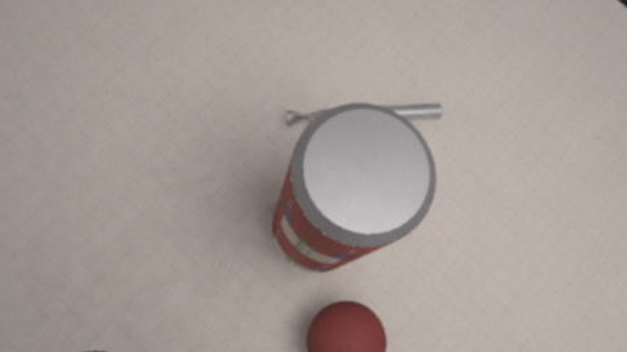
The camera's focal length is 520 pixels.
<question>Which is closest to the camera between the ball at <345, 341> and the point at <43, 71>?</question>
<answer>the ball at <345, 341></answer>
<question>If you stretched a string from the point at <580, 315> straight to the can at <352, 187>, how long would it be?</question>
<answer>around 222 mm</answer>
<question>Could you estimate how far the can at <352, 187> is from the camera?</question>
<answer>around 179 mm</answer>
